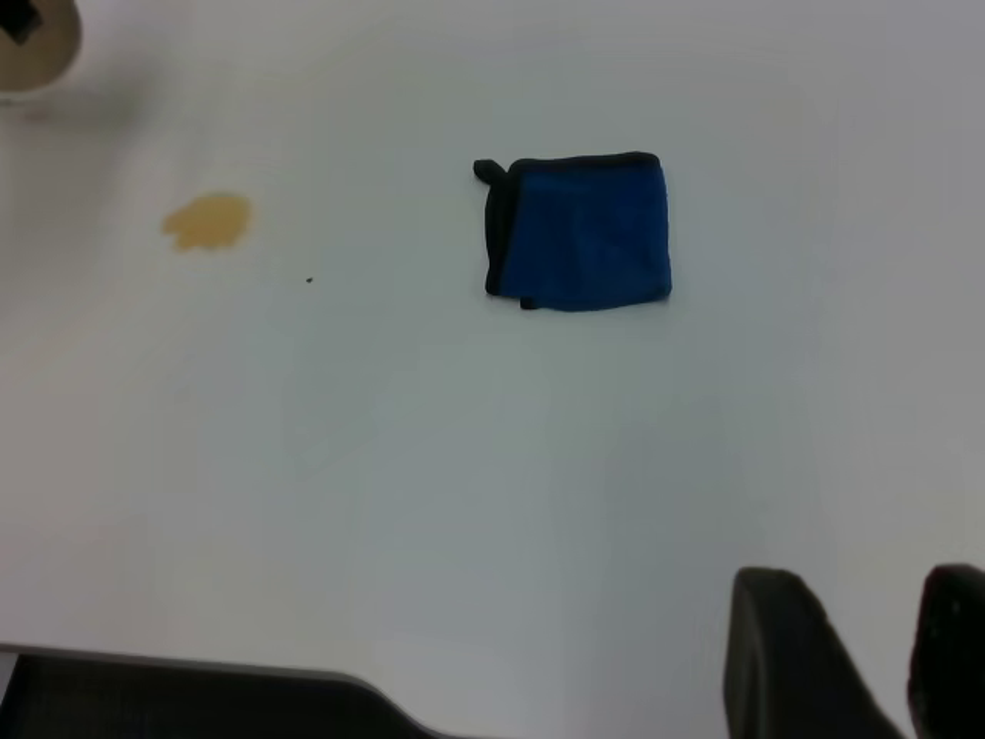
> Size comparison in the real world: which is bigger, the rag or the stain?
The rag
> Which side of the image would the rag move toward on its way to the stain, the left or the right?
Left
